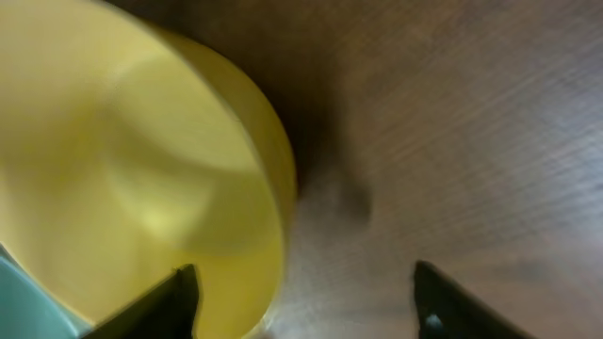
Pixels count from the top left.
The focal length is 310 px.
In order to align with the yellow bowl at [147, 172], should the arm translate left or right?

left

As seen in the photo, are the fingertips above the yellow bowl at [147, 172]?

no

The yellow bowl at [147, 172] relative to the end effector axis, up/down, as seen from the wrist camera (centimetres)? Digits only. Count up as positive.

1.6

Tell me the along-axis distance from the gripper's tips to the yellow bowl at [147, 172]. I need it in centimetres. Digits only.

4.5

